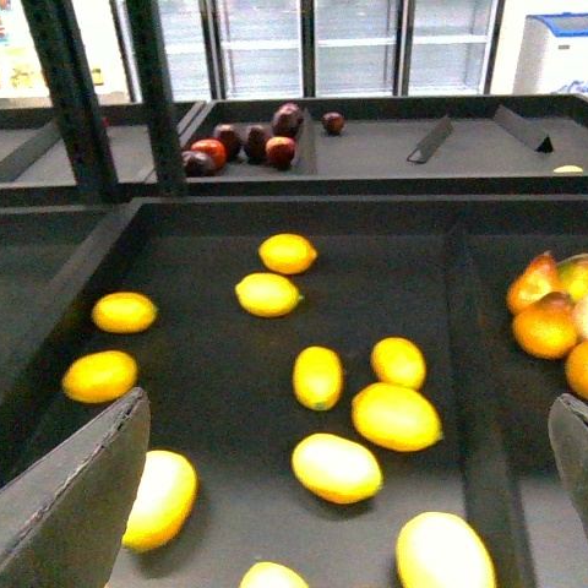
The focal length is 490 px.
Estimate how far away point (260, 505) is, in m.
0.481
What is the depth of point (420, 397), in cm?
53.6
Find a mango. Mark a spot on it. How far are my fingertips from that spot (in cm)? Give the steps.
Where the fingertips would meet: at (347, 409), depth ~ 10.0 cm
Mango: at (336, 466), depth ~ 46.2 cm
Forward = object depth - fingertip depth = 46.2 - 10.0 = 36.2 cm
Right of the fingertips ~ 1.8 cm
Down from the fingertips ~ 13.5 cm
Total distance = sqrt(forward**2 + right**2 + down**2) = sqrt(36.2**2 + 1.8**2 + 13.5**2) = 38.7 cm
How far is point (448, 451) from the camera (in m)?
0.518
